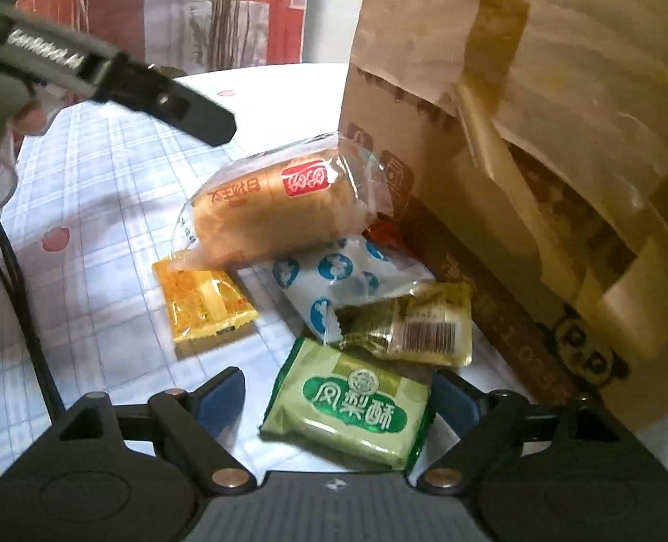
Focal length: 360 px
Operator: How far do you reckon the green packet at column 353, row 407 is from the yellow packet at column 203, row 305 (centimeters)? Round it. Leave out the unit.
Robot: 9
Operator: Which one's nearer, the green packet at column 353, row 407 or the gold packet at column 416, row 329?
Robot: green packet
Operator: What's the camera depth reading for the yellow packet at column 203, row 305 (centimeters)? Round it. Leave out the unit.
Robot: 17
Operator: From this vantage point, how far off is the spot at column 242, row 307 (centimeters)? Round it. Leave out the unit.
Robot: 17
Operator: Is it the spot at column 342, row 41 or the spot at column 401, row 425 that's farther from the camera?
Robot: spot at column 342, row 41
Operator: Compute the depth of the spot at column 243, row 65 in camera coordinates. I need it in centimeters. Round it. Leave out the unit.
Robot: 67
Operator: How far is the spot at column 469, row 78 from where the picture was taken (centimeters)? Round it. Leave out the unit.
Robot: 15
